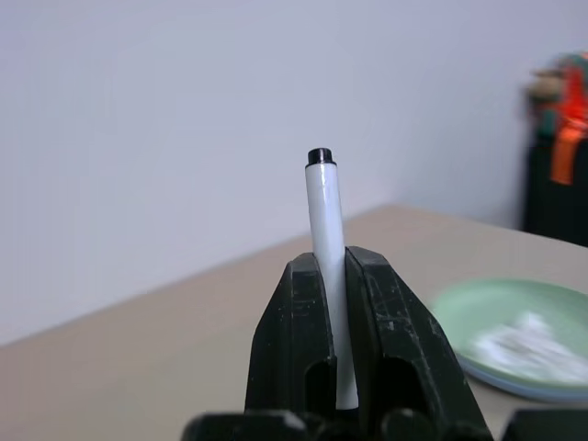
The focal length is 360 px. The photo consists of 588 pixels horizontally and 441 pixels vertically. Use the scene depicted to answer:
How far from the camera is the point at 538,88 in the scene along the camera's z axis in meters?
0.973

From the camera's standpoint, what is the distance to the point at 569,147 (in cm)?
96.2

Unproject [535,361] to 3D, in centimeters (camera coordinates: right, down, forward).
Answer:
(21.8, 12.6, 32.3)

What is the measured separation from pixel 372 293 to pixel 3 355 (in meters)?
0.543

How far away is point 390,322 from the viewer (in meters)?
0.065

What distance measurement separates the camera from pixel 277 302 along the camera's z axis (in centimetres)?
7.4

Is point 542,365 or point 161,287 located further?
point 161,287

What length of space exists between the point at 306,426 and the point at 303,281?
1.23 inches

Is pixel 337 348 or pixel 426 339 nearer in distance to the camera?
pixel 426 339

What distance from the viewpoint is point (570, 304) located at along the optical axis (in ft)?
1.275

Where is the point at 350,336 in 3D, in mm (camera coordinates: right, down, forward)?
(13, 26, 83)

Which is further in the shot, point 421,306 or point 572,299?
point 572,299

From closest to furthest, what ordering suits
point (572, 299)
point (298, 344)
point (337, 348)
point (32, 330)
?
1. point (298, 344)
2. point (337, 348)
3. point (572, 299)
4. point (32, 330)

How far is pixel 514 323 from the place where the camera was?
37.2cm

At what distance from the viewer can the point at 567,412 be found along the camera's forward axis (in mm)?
48

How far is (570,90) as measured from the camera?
3.022 feet

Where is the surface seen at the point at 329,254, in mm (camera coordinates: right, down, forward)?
(9, 8, 93)

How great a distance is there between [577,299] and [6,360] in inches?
25.96

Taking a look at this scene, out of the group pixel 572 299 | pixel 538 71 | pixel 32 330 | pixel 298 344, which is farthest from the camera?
pixel 538 71

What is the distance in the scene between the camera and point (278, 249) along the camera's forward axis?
24.89 inches
